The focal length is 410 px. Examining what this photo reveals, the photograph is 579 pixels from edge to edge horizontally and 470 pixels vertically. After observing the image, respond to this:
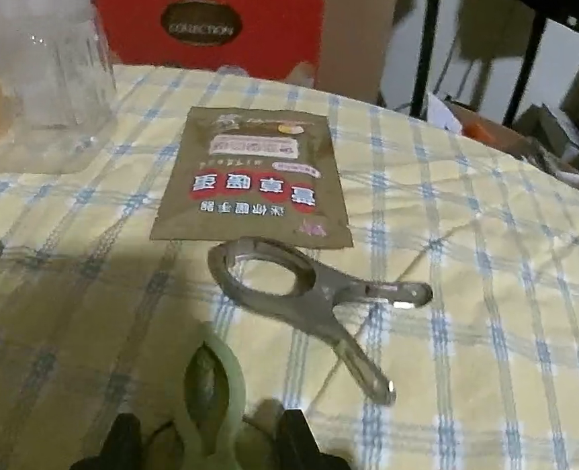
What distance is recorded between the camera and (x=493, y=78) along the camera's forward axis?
0.881 metres

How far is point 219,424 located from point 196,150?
152 mm

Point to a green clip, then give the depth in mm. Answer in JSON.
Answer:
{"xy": [209, 410], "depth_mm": 113}

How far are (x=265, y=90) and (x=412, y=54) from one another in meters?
0.756

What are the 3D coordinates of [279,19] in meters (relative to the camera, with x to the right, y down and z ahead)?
(0.000, -0.289, 0.501)

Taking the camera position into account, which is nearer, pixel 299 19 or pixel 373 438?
pixel 373 438

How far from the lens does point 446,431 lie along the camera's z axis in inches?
4.84

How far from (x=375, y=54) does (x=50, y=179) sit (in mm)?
530

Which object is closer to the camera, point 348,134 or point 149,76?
point 348,134

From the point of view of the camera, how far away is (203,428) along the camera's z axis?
108 mm

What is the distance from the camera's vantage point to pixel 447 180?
9.21 inches

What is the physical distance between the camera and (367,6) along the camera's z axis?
1.750ft

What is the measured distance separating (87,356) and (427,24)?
2.615 ft

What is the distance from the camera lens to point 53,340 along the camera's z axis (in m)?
0.126

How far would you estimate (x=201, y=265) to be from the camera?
0.161 metres

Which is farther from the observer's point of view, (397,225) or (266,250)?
(397,225)

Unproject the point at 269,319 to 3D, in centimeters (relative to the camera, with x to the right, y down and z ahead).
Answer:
(-0.7, 3.0, 14.6)

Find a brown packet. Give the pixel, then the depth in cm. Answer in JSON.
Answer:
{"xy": [252, 175], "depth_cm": 20.3}

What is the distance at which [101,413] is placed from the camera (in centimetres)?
11.0
